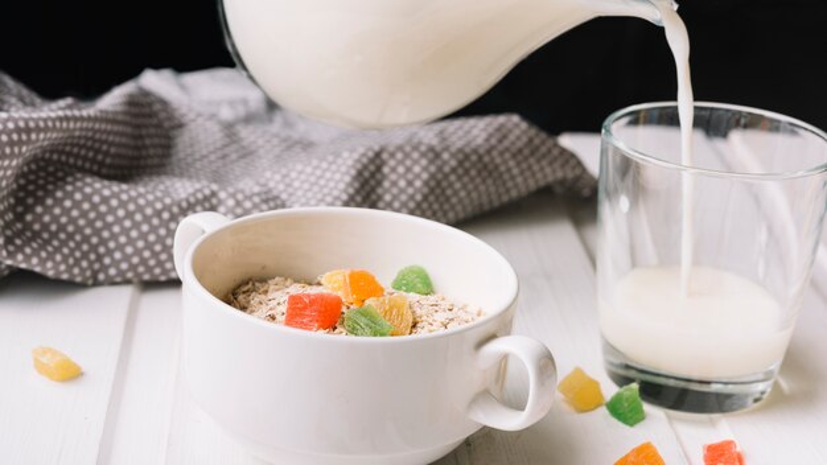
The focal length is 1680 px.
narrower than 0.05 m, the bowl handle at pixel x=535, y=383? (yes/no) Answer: yes
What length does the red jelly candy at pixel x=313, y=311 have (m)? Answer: around 0.021 m
